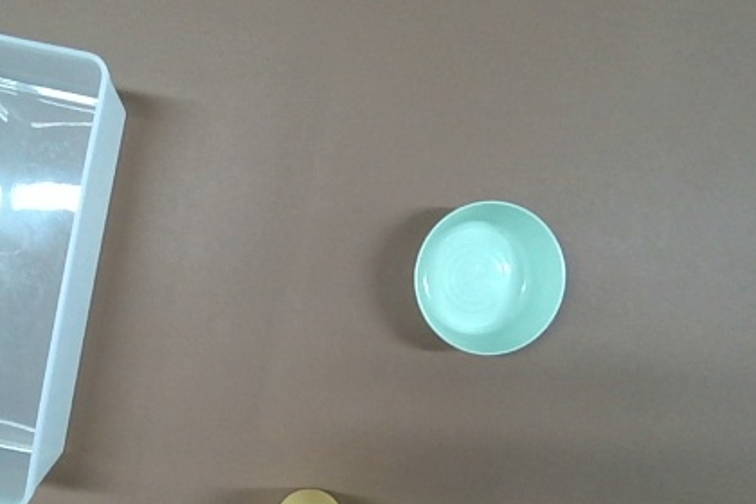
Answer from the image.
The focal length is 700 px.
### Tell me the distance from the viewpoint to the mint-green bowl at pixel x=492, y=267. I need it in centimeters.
~58.7 centimeters

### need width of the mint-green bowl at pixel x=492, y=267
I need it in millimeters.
~118 millimeters

